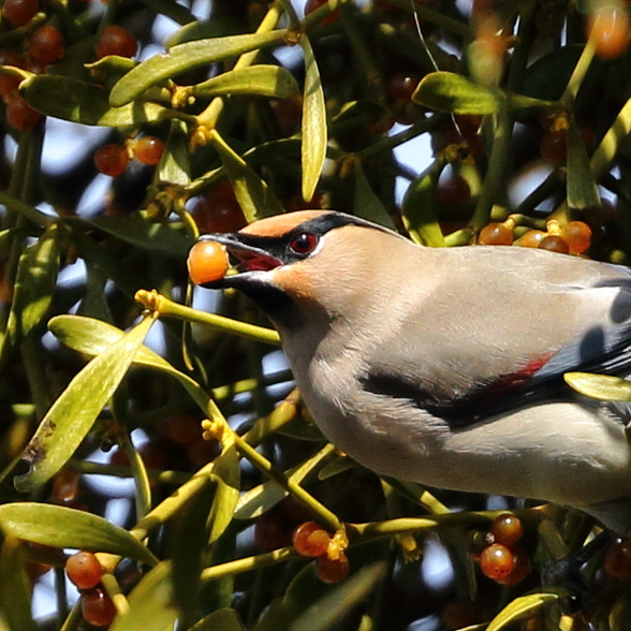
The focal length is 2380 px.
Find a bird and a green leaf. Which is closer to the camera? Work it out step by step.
Bird: pixel (509, 364), depth ≈ 59.9 cm
Green leaf: pixel (186, 61), depth ≈ 52.3 cm
Depths: 52.3 < 59.9
Answer: green leaf
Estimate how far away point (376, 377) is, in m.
0.605
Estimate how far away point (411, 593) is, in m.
0.618
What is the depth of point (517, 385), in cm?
59.5
